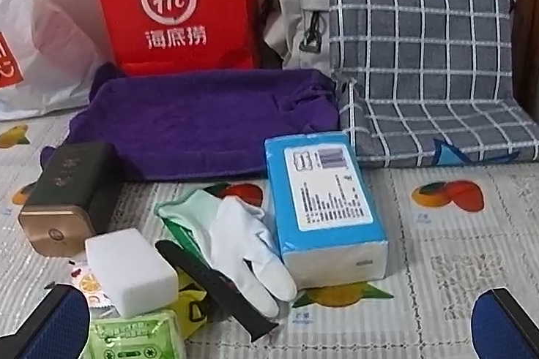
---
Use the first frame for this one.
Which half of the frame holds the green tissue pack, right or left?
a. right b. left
b. left
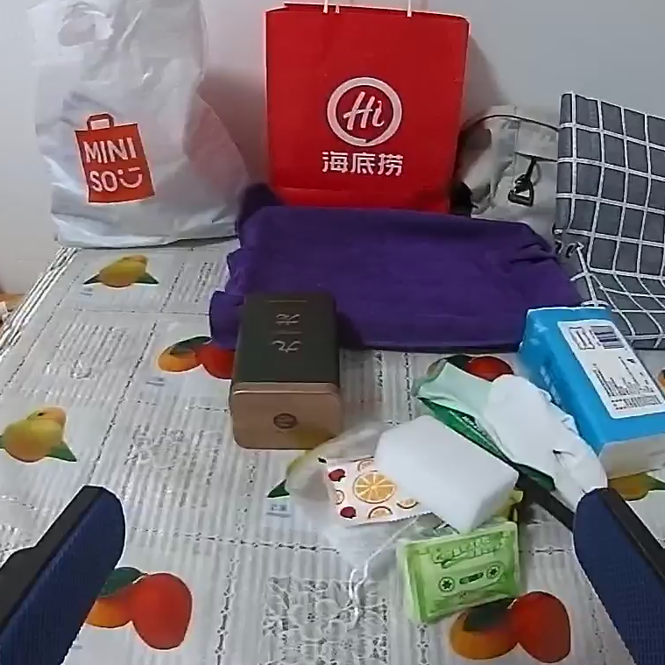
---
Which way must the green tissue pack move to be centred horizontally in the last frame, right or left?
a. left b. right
a. left
